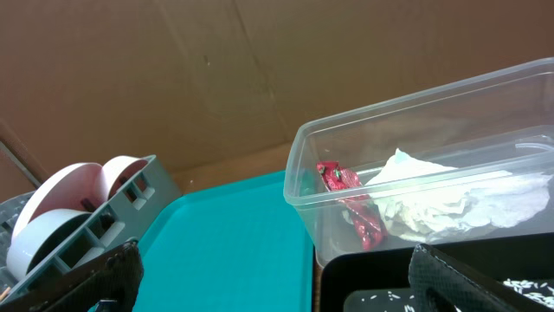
**Question:** What's the distance to the point at (x=235, y=282) from the camera position (millimeters)? Roughly is fine. Don't use digits.
**Answer:** Three hundred forty-one millimetres

**Question:** What's the distance to the point at (x=476, y=55) from the camera position (millimeters)? Roughly is fine. Don't use digits.
**Answer:** Five hundred six millimetres

**Question:** What's the distance to the point at (x=142, y=208) from the camera position (millimeters)? Roughly is fine. Don't use digits.
**Answer:** Four hundred ninety-five millimetres

**Question:** What's the distance to the point at (x=415, y=239) from the camera position (millimeters)? Roughly is fine. Don't use digits.
**Answer:** Two hundred eighty-two millimetres

